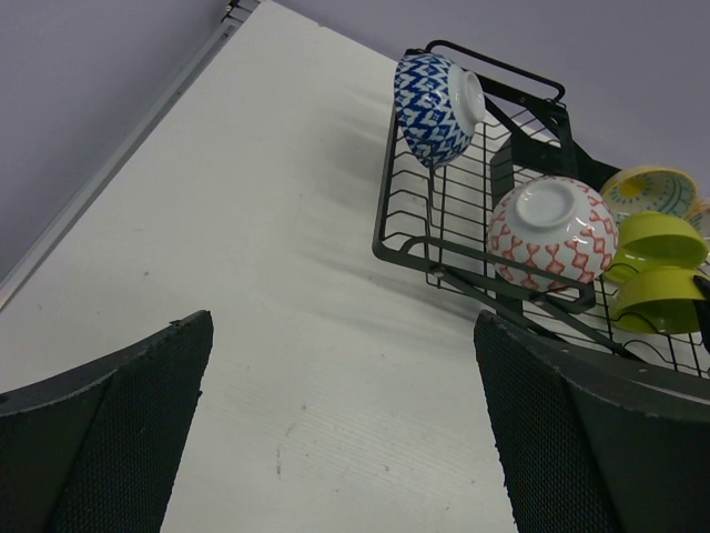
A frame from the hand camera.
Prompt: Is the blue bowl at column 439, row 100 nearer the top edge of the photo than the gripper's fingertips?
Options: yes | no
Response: yes

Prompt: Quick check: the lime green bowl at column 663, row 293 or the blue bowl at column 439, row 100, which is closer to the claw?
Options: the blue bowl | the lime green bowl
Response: the blue bowl

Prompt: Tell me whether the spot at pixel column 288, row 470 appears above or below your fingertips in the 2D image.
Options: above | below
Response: below

